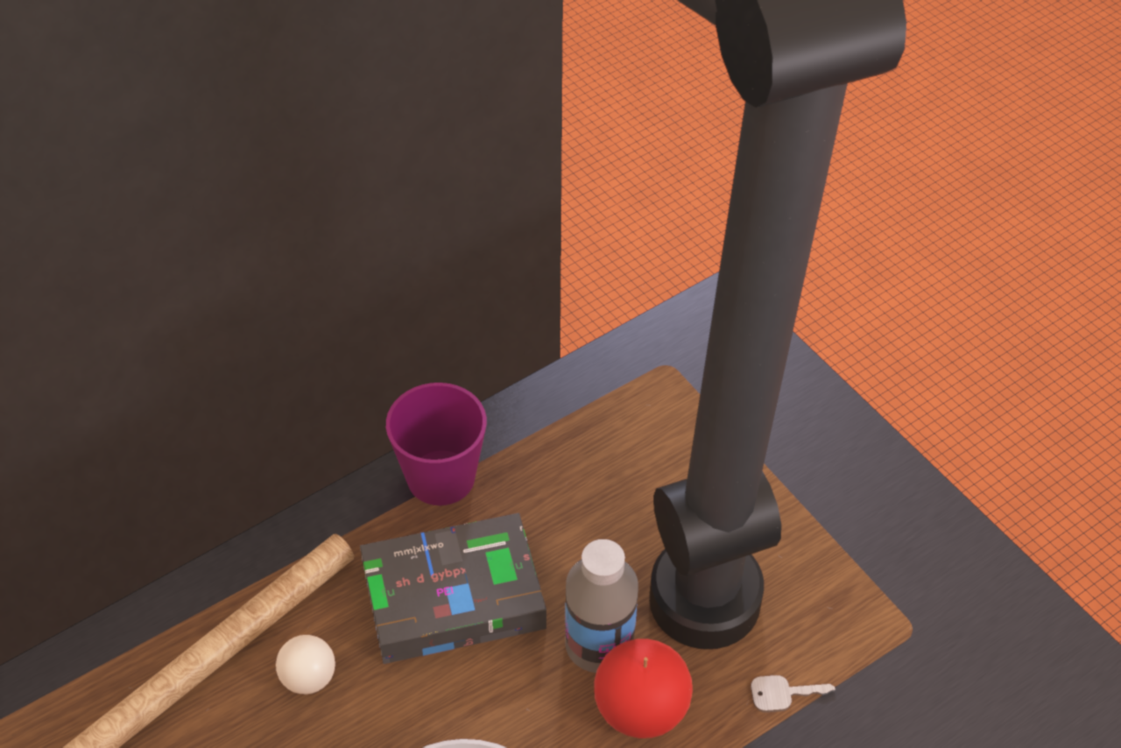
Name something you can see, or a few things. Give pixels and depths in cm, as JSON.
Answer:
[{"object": "bottle", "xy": [599, 604], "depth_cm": 116.5}, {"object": "ball", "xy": [305, 664], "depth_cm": 119.2}]

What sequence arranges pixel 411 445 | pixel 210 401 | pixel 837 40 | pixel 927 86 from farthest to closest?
pixel 927 86
pixel 210 401
pixel 411 445
pixel 837 40

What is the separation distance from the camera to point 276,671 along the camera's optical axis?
1.23m

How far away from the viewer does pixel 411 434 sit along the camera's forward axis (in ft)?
4.36

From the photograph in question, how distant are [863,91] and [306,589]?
188.9 cm

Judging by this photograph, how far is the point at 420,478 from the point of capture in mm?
1289

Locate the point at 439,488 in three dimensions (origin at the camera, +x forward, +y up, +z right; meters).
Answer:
(1.299, -0.090, -0.096)

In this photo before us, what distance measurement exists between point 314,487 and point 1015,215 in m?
1.39

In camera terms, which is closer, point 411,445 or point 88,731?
point 88,731

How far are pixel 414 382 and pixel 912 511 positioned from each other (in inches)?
25.97

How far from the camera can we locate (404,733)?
1202 mm

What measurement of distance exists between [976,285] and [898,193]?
0.23 m

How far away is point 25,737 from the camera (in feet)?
3.93

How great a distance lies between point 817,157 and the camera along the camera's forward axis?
85.2 centimetres

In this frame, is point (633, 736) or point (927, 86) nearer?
point (633, 736)

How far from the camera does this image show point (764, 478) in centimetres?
116.1

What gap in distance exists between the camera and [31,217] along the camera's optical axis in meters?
1.33

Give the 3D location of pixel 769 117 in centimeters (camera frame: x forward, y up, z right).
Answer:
(83.1, 12.9, 10.5)
